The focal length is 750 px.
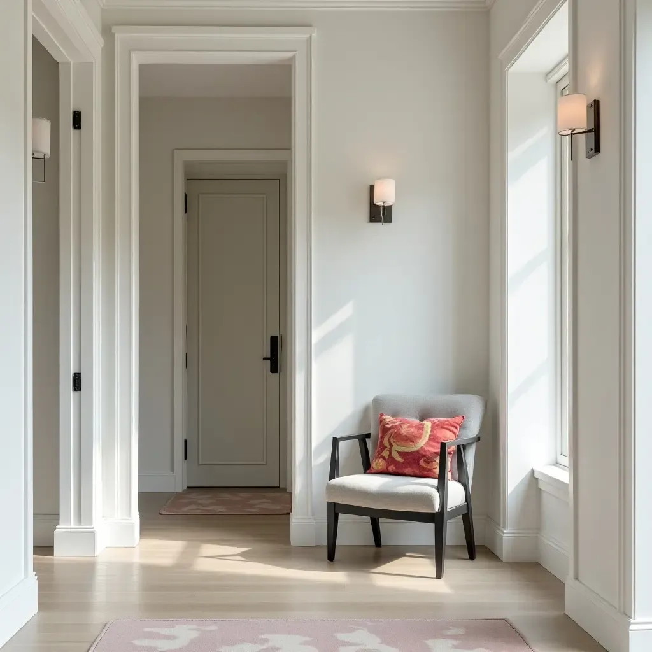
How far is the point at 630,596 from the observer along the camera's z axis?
241 cm

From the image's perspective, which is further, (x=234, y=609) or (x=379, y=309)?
(x=379, y=309)

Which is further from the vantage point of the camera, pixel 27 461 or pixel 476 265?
pixel 476 265

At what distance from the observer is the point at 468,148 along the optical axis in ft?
13.3

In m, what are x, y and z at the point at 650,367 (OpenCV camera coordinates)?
(1.04, 0.13, 2.40)

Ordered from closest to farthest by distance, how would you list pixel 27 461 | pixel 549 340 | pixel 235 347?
1. pixel 27 461
2. pixel 549 340
3. pixel 235 347

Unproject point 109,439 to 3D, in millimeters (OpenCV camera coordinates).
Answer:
(-1149, 602, 3963)

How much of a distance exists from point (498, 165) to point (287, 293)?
7.36ft

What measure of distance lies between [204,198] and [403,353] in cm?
241

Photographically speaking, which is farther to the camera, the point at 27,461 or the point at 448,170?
the point at 448,170

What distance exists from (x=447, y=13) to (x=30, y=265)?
257 centimetres

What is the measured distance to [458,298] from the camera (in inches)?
160

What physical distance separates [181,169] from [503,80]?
2549mm

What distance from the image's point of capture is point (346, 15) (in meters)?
4.03

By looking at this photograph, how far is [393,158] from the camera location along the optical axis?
405 cm

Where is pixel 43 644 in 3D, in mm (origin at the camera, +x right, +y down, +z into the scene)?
(-1000, 1126, 2646)

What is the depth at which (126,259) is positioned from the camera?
13.1 feet

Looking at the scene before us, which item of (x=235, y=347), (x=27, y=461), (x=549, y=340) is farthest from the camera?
(x=235, y=347)

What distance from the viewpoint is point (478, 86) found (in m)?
4.06

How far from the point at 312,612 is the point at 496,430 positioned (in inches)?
58.2

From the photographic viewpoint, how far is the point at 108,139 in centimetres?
398

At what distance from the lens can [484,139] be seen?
407 cm

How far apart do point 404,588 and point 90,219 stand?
7.78ft
